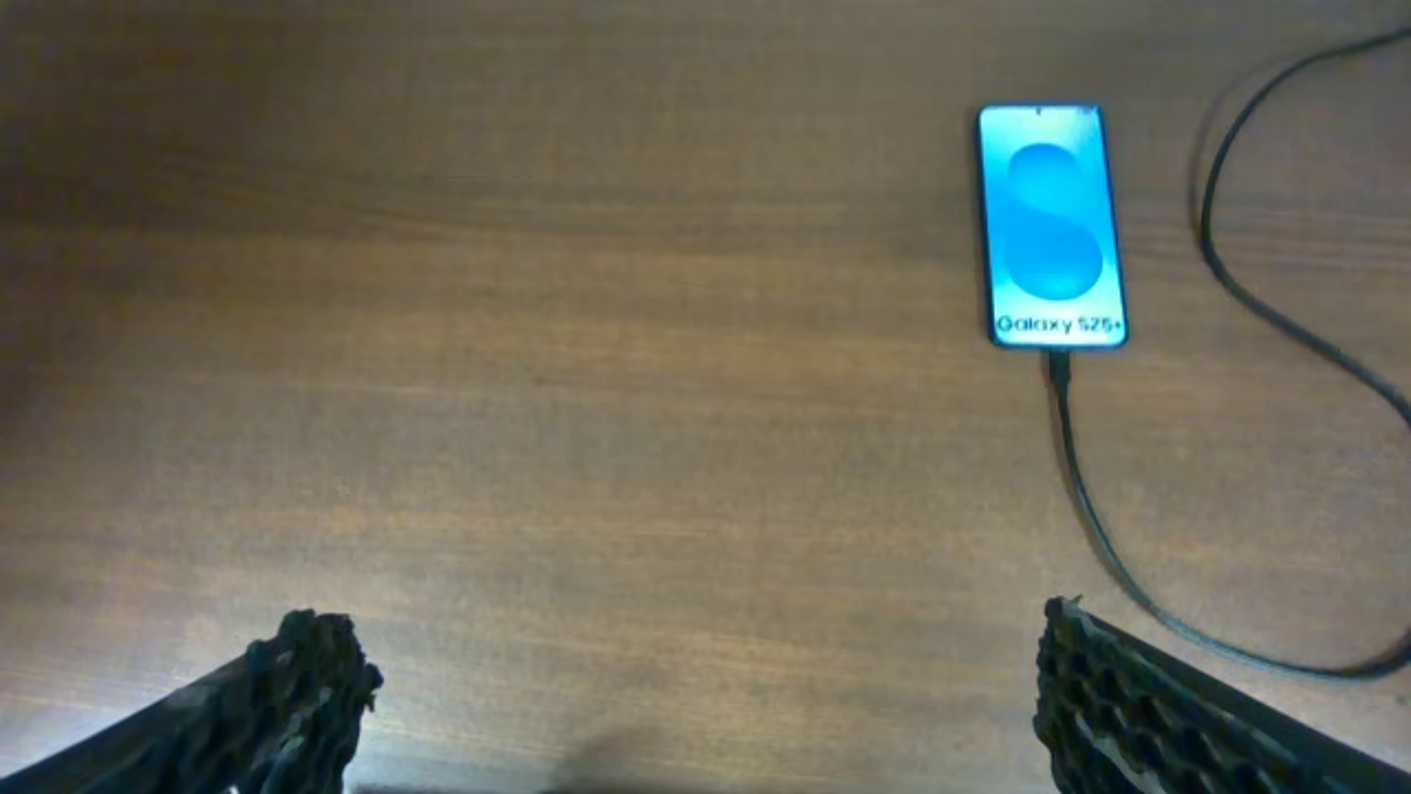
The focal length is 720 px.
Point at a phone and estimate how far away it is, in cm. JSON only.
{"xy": [1054, 290], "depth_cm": 40.7}
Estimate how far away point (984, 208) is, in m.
0.427
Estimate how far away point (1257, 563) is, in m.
0.372
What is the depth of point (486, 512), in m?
0.400
